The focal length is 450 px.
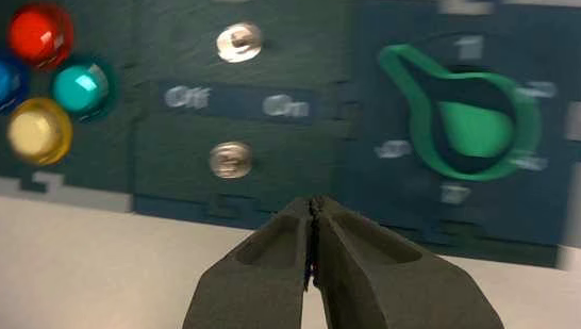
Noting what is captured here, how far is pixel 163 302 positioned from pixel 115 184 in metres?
0.135

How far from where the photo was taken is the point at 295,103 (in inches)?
7.87

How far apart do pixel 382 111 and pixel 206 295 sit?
5.38 inches

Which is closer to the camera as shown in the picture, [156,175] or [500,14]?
[500,14]

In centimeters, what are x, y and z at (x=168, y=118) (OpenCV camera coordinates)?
(-5.7, -2.2, 21.0)

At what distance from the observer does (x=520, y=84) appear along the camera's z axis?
0.184 meters

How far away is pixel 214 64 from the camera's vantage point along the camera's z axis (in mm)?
202

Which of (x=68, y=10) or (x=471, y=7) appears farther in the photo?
(x=68, y=10)

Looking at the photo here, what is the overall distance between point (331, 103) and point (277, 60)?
0.031 meters

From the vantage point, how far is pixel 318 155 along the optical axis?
202mm

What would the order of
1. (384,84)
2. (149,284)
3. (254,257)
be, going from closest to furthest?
(254,257) < (384,84) < (149,284)

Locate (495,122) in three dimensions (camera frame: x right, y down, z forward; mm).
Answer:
(76, -16, 169)

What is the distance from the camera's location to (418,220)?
0.201 metres

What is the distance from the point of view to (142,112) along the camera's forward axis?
212mm

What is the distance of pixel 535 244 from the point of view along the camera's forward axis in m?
0.195

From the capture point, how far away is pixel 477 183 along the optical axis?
0.636 ft

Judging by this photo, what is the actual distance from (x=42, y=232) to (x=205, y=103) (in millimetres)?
202

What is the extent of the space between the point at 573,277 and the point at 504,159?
145 mm

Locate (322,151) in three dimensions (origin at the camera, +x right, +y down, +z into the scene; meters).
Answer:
(0.014, -0.006, 0.202)

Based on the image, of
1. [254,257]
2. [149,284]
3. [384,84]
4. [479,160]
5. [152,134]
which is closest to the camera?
[254,257]

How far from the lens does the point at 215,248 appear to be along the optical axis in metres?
0.306

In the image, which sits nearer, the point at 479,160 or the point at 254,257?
the point at 254,257

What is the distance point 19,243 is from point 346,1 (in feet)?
0.971
